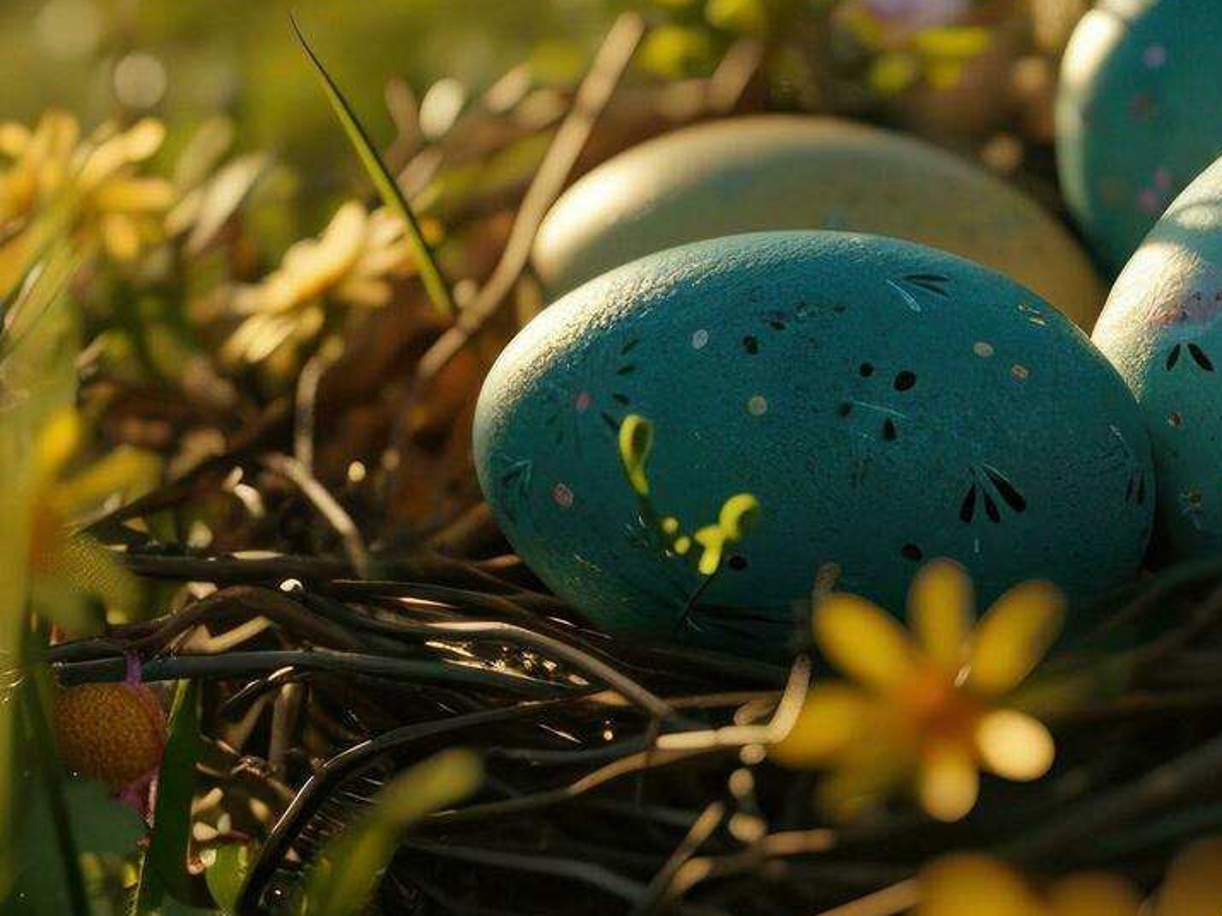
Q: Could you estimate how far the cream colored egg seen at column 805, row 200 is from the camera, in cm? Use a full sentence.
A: Along the camera's viewing axis, the cream colored egg seen at column 805, row 200 is 31.3 cm out.
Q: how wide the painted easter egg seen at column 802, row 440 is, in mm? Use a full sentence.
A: In reality, the painted easter egg seen at column 802, row 440 is 36 mm wide.
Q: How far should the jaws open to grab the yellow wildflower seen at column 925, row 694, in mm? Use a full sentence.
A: For the yellow wildflower seen at column 925, row 694, the width is 20 mm.
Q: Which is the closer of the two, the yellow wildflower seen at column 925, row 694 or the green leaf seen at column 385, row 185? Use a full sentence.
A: When the yellow wildflower seen at column 925, row 694 and the green leaf seen at column 385, row 185 are compared by distance to the camera, the closer is the yellow wildflower.
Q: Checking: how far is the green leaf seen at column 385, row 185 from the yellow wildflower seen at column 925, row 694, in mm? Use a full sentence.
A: The distance separating the green leaf seen at column 385, row 185 and the yellow wildflower seen at column 925, row 694 is roughly 93 mm.
